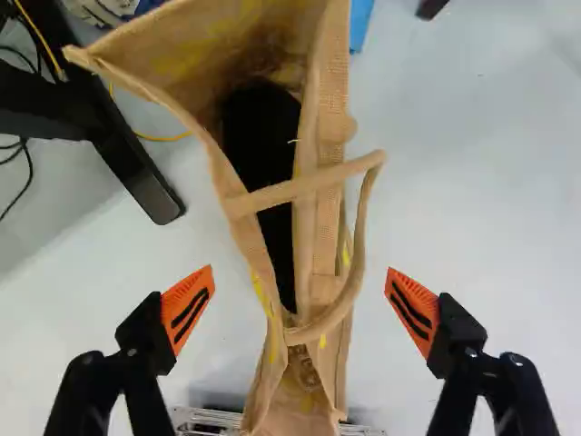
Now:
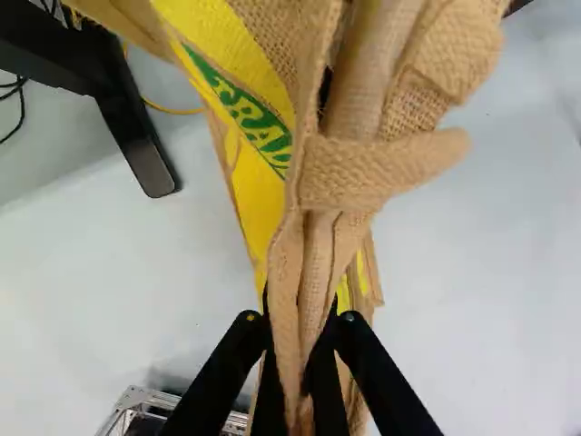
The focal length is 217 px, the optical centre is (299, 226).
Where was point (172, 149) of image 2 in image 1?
[171, 175]
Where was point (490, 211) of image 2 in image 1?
[503, 175]
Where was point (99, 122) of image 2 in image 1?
[100, 163]
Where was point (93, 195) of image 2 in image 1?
[108, 232]
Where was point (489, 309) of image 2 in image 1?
[521, 278]
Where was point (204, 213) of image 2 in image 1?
[212, 230]
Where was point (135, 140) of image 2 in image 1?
[136, 174]
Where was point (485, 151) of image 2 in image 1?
[485, 114]
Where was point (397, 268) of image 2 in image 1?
[414, 252]
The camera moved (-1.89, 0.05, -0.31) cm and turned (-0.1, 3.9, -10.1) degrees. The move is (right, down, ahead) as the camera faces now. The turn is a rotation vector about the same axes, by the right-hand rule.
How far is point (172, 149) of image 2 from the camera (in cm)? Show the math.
In image 1: (171, 175)
Lens distortion: small
Corrected for the turn = (171, 175) rotated by (0.1, -3.9, 10.1) degrees = (162, 148)
Shift in x = 162 - 172 = -10 px
Pixels from centre = 162 - 299 = -137 px
Depth = (focal length * move right - pixels from centre * move ahead) / shift = (217 * (-1.89) - (-137) * (-0.31)) / (-10) = (-410.13 - 42.47) / (-10) = -452.6 / (-10) = 45.3 cm
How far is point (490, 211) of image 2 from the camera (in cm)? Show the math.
In image 1: (503, 175)
Lens distortion: small
Corrected for the turn = (503, 175) rotated by (0.1, -3.9, 10.1) degrees = (482, 211)
Shift in x = 482 - 490 = -8 px, too small to triangulate
Estimated depth ≈ 51.1 cm
